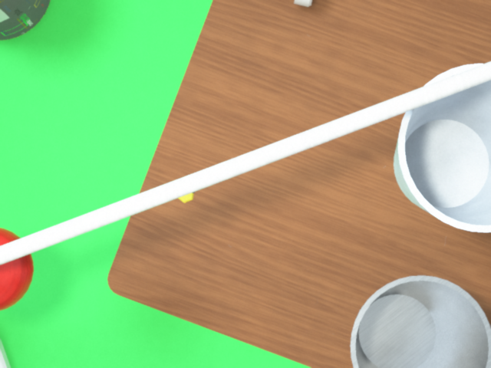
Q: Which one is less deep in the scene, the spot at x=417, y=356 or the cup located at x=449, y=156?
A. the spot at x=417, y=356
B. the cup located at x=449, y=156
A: B.
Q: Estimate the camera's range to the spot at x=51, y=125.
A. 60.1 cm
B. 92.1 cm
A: A.
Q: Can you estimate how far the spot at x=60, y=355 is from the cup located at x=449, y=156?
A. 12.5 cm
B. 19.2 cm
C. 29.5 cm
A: C.
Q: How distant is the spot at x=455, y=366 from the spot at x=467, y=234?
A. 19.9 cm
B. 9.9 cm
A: B.
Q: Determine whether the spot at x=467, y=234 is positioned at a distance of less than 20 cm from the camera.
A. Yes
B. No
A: B.
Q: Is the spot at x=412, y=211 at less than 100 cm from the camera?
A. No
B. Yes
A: B.
